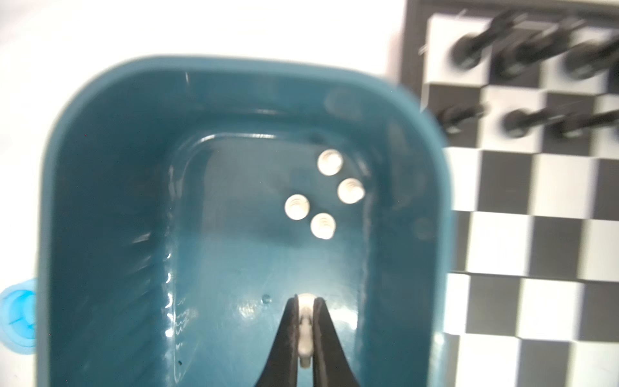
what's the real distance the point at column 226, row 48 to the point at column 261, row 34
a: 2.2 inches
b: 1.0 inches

b

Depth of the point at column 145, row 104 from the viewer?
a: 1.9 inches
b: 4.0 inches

b

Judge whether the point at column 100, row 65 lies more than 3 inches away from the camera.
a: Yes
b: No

a

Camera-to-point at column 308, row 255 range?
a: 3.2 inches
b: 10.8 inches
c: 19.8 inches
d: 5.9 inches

d

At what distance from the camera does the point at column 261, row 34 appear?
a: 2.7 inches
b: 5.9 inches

b

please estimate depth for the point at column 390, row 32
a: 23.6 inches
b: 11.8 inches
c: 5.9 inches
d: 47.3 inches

c

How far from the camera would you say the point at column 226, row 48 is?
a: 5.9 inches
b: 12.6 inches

a

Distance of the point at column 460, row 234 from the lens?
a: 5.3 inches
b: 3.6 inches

a

